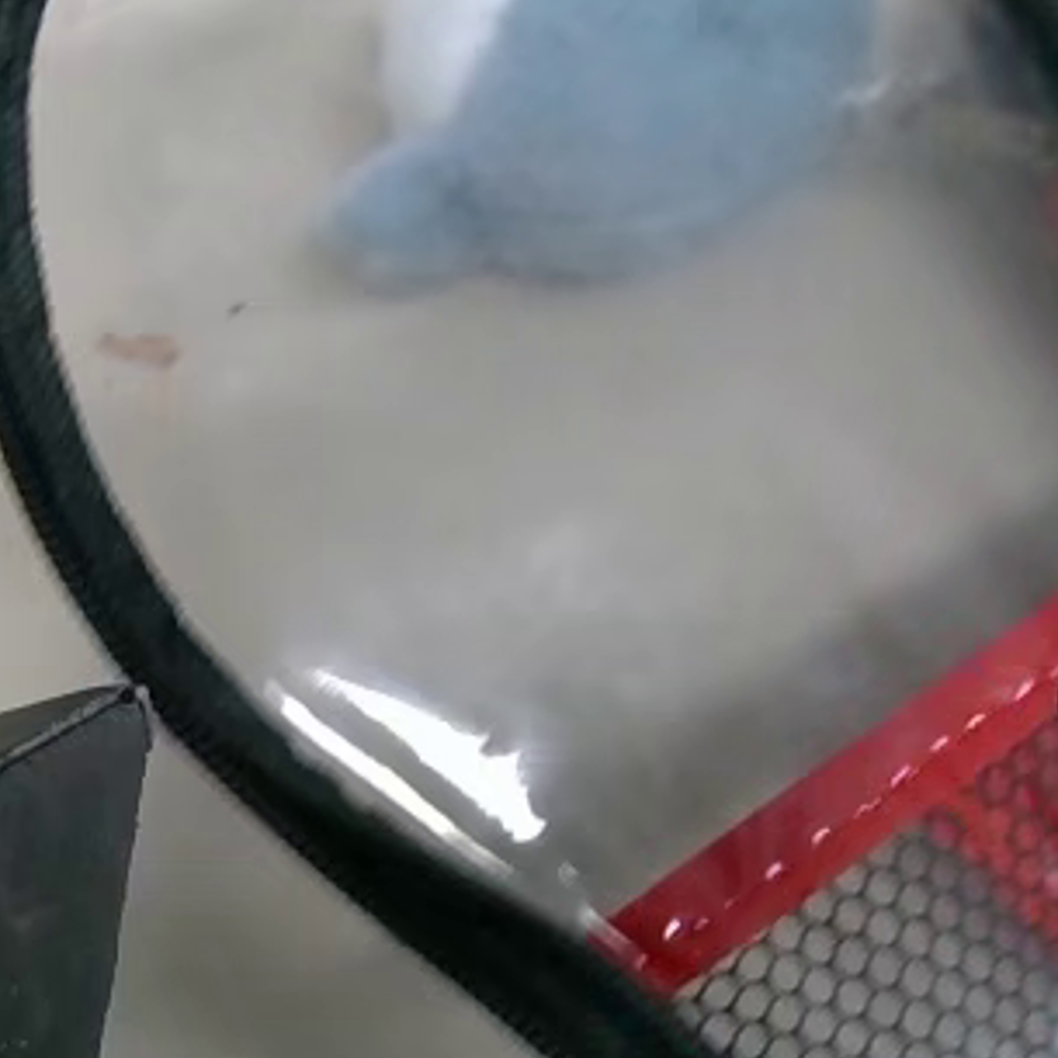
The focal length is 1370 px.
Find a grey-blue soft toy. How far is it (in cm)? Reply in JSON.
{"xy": [633, 8], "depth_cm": 18.2}
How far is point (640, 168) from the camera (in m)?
0.194
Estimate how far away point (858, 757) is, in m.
0.164
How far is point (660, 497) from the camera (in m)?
0.200
